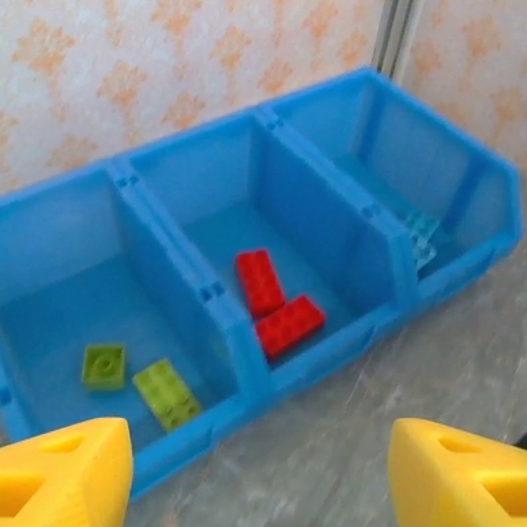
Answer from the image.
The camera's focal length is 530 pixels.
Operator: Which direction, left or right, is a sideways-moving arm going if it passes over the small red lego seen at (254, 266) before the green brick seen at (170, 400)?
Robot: left
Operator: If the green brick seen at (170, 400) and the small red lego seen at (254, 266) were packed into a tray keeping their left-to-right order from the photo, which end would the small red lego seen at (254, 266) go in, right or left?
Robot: right
